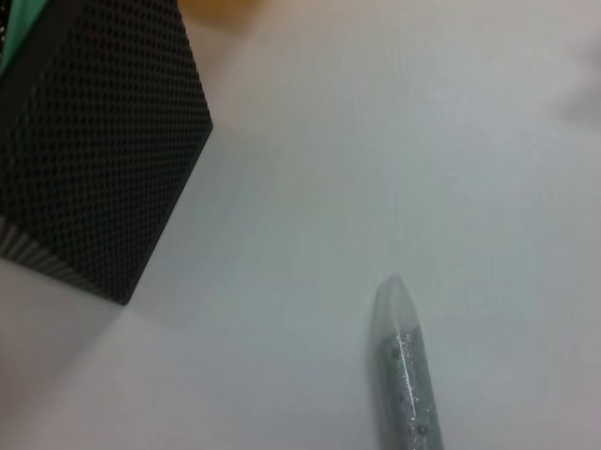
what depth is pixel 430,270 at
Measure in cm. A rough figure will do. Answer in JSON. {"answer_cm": 22}
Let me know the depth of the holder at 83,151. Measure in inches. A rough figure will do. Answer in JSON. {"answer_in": 6}
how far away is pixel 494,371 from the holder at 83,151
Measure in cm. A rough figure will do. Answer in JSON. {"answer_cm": 14}
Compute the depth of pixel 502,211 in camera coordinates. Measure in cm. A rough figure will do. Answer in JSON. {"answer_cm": 22}
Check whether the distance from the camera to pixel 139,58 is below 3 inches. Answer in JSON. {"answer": false}
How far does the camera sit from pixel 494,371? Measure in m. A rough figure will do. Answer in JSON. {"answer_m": 0.21}
